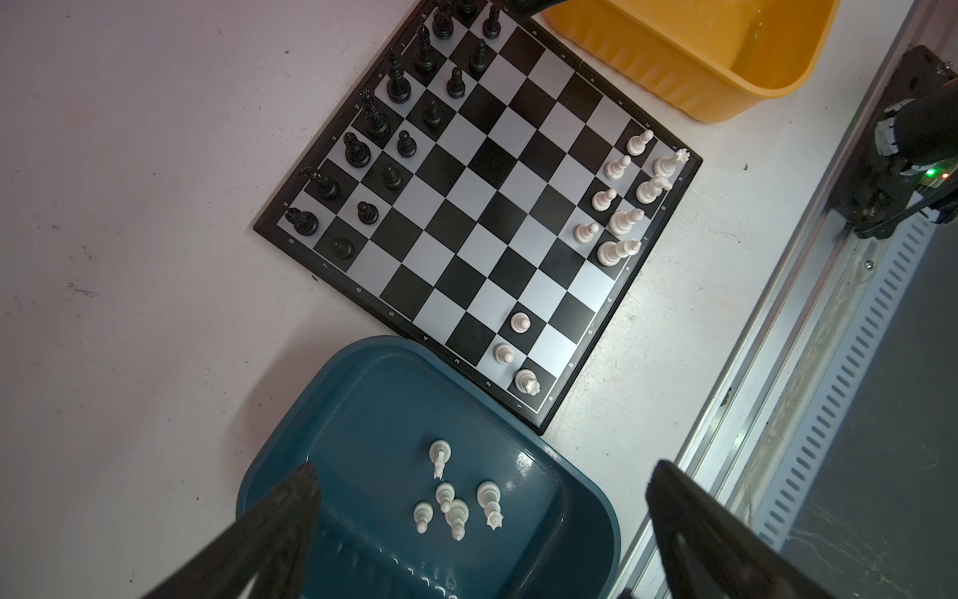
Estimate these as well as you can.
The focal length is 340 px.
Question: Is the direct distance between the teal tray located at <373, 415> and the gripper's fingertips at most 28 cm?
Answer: Yes.

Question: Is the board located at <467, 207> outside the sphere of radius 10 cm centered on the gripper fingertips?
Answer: Yes.

